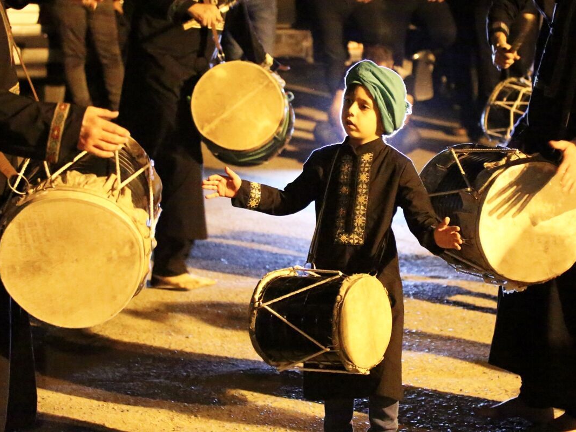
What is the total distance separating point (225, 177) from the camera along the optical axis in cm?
518

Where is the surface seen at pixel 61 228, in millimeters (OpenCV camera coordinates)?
(-638, 36, 4502)

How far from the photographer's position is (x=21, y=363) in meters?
5.11

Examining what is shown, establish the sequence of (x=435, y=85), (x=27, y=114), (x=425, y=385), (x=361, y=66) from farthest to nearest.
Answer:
(x=435, y=85) > (x=425, y=385) > (x=361, y=66) > (x=27, y=114)

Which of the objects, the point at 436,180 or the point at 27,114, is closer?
the point at 27,114

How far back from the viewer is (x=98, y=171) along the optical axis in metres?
4.76

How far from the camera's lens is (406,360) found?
681cm

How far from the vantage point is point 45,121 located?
13.8ft

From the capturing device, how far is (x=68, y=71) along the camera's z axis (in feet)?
32.8

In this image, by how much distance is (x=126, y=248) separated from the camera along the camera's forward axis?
4.58 meters

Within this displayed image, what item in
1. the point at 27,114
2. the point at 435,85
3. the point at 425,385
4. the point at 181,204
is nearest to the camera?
the point at 27,114

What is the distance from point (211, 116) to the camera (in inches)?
300

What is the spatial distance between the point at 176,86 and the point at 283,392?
2.24 meters

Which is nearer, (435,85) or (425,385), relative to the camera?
(425,385)

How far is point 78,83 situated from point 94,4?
10.3 feet

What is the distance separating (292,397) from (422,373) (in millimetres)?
708

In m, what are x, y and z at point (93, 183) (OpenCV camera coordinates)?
(-0.56, -0.09, 4.61)

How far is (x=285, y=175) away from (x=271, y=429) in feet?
25.3

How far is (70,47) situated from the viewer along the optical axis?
9898 mm

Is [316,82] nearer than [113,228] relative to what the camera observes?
No

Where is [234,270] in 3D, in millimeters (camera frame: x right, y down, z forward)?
(-306, 307, 9053)

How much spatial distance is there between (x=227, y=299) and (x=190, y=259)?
136 cm

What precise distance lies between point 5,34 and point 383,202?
1328 millimetres
